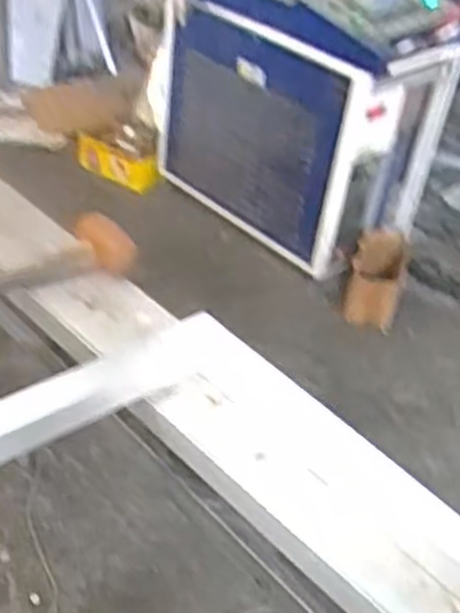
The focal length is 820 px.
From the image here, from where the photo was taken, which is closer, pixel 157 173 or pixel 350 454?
pixel 350 454

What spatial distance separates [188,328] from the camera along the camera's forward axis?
3.643 feet

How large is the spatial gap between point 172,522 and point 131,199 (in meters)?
1.220

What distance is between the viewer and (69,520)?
161.5cm

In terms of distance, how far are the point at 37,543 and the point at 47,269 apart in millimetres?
624

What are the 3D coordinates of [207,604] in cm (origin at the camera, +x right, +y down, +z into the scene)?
(-4.0, 55.7, 146.6)

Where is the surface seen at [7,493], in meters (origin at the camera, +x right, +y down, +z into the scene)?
(-0.466, 0.391, 1.638)

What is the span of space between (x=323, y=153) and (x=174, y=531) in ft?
3.403

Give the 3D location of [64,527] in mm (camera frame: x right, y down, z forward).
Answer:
(-337, 452, 1600)

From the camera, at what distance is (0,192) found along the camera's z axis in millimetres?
1466

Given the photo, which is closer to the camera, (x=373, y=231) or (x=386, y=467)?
(x=386, y=467)

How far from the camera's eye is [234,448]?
102.7 centimetres

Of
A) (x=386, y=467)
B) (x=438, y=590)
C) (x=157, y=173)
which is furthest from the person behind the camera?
(x=157, y=173)

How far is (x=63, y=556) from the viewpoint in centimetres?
155.2

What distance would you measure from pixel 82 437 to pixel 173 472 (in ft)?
2.255

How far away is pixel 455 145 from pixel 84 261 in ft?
5.972

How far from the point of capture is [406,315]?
2146 millimetres

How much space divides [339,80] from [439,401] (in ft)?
2.576

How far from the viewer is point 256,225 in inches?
92.41

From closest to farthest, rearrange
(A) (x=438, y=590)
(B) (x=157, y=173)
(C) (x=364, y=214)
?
(A) (x=438, y=590), (C) (x=364, y=214), (B) (x=157, y=173)

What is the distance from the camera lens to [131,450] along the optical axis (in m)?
1.703

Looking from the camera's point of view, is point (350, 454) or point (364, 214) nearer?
point (350, 454)

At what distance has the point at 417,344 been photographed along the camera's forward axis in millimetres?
2116
